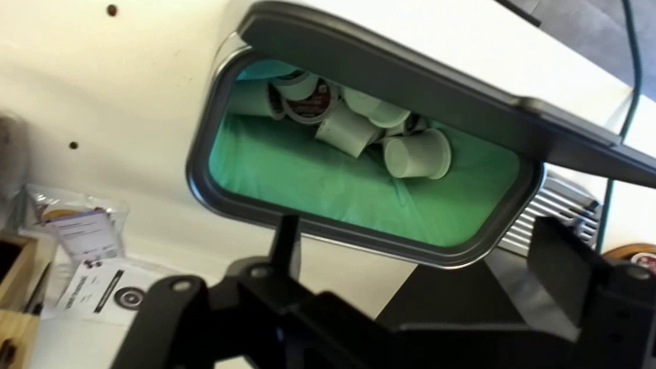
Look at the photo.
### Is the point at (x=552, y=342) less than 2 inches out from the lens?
Nope

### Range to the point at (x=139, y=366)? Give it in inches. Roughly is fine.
Approx. 3 inches

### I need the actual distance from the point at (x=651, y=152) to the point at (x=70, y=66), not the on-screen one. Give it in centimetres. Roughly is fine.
Approx. 72 centimetres

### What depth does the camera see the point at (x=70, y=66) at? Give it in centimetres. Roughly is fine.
Approx. 42 centimetres

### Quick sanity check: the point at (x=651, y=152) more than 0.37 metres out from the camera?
Yep

